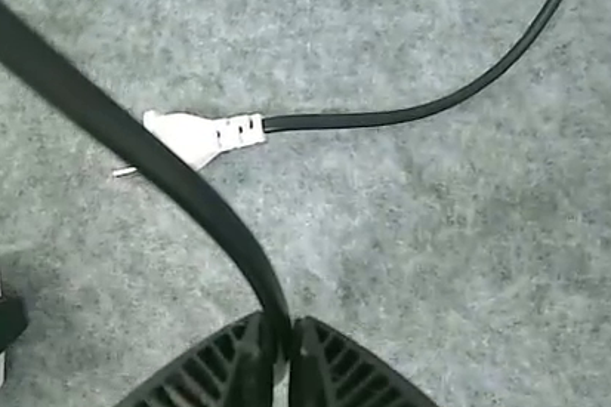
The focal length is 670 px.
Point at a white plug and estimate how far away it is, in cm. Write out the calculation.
Location: (197, 139)
Opposite edges: (203, 166), (204, 119)
Span in pixels = sqrt((204 - 203)^2 + (166 - 119)^2) = 47 px
Real span: about 1.6 cm
Depth = focal length * real span / span in pixels = 670 * 1.6 / 47 = 22.8 cm
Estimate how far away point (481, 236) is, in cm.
21.0
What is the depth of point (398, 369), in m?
0.21
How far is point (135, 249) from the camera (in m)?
0.22
